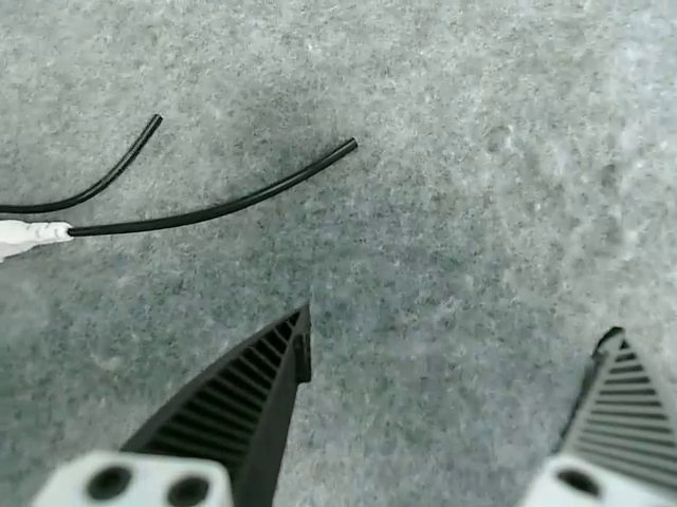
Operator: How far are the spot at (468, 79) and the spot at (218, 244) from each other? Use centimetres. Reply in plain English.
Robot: A string stretched from the spot at (468, 79) to the spot at (218, 244) would measure 13.2 cm.
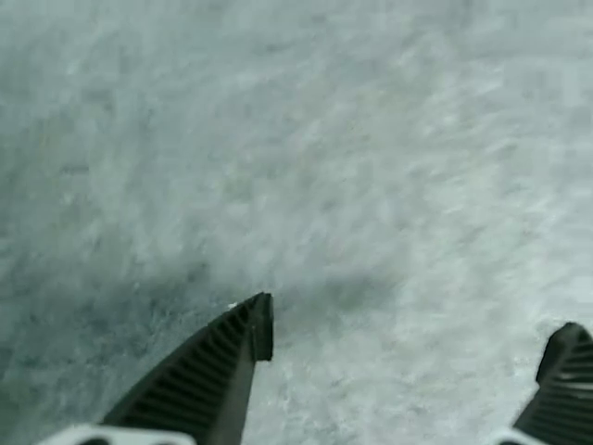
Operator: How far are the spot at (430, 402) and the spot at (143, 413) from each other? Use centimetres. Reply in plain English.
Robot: A string stretched from the spot at (430, 402) to the spot at (143, 413) would measure 11.7 cm.
